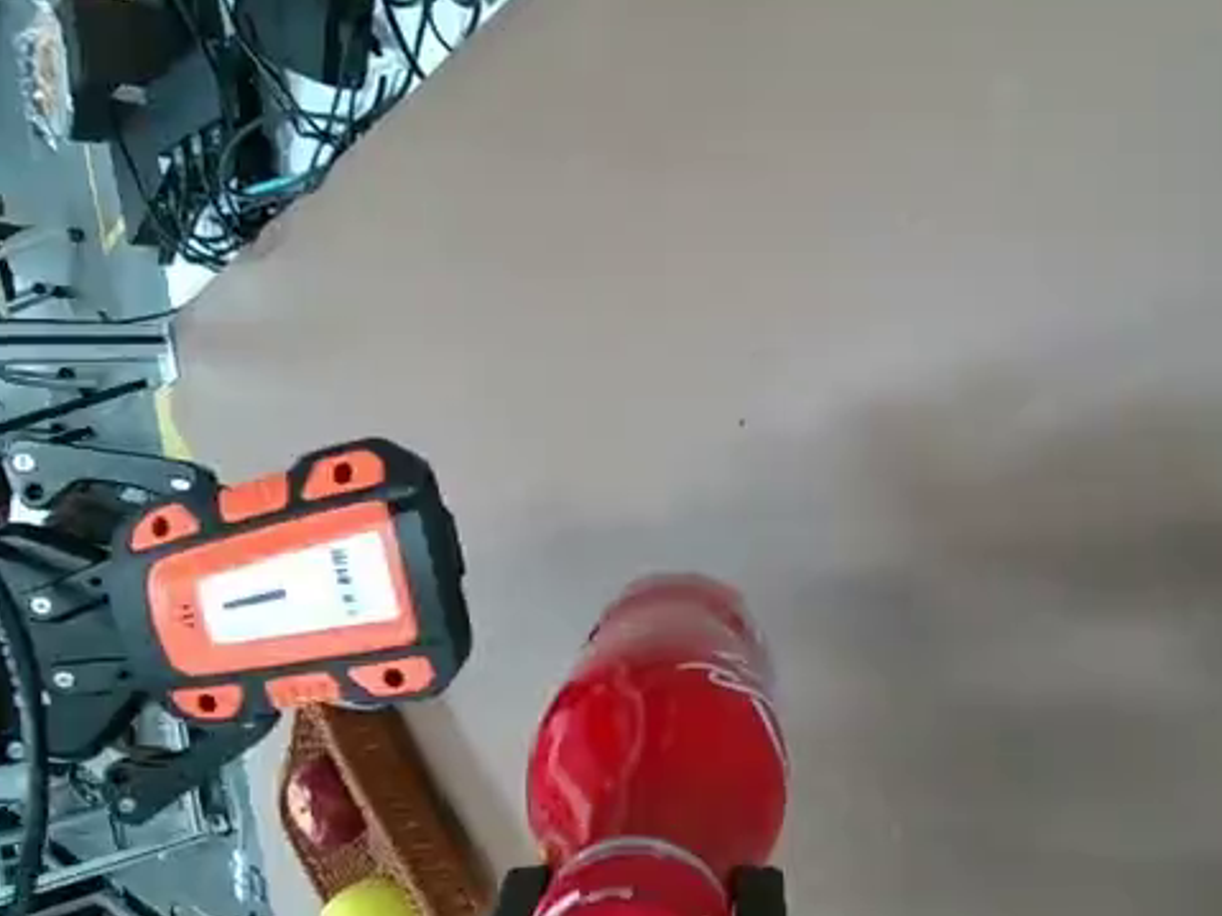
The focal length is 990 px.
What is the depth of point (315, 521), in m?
0.264
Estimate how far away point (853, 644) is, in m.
0.484
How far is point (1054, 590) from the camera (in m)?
0.405
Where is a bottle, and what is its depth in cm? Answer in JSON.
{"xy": [659, 756], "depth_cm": 16.7}
